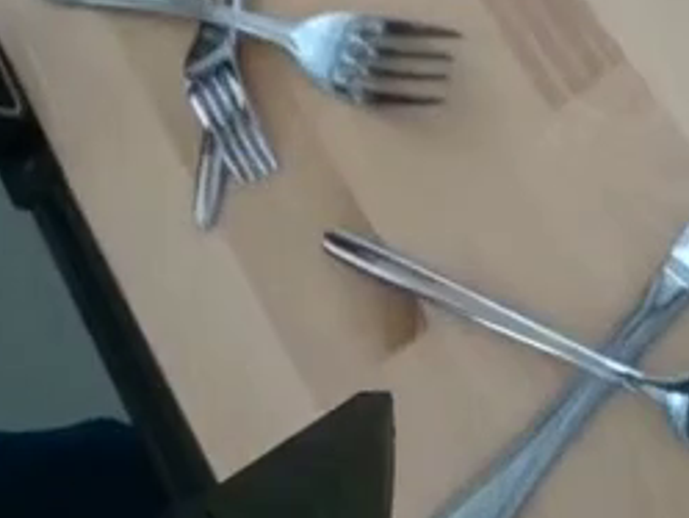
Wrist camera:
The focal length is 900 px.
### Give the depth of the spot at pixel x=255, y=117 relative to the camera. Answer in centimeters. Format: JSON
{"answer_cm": 31.1}

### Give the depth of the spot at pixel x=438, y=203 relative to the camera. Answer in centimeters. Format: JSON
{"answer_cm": 27.7}

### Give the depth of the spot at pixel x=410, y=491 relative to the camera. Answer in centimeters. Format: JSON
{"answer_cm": 27.1}

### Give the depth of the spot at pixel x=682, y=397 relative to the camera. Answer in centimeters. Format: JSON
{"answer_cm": 23.4}

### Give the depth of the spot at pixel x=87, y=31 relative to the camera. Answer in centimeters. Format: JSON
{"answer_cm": 35.1}

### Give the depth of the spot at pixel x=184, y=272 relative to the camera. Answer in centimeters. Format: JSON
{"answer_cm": 31.9}

